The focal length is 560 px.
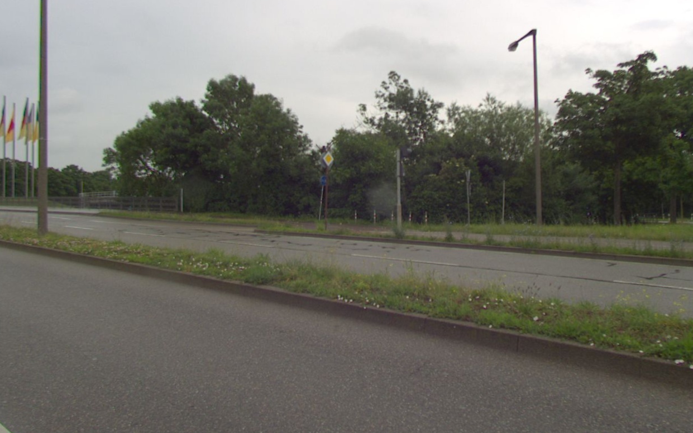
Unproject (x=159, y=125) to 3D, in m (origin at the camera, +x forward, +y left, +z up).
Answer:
(39.63, 13.16, 6.30)

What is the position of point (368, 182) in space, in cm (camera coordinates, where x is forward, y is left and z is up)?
(3487, -143, 209)

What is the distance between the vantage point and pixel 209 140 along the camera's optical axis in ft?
124

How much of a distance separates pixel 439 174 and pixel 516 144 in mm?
5796

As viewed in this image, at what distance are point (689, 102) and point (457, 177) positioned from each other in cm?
2583

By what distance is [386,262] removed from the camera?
1169 centimetres

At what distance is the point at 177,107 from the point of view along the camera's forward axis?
41.3m

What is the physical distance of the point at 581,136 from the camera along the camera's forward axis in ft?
97.6

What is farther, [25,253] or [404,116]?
[404,116]

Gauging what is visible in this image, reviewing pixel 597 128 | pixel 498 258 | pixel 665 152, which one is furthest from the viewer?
pixel 665 152

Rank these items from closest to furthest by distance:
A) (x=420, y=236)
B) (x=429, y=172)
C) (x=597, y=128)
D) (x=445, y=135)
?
(x=420, y=236)
(x=597, y=128)
(x=429, y=172)
(x=445, y=135)

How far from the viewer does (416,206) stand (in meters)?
39.1

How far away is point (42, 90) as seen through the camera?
15160mm

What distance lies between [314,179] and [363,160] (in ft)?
12.6

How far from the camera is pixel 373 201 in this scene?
35.4 metres

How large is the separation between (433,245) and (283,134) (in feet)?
73.5

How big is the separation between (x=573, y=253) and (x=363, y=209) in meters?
22.9

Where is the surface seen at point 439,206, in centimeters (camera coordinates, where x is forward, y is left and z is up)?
(3457, -586, 63)

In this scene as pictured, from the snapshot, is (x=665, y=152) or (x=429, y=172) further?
(x=429, y=172)

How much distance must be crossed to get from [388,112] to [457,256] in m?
40.9

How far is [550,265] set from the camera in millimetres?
11324

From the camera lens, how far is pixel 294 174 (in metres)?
36.3

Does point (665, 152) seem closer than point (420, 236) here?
No
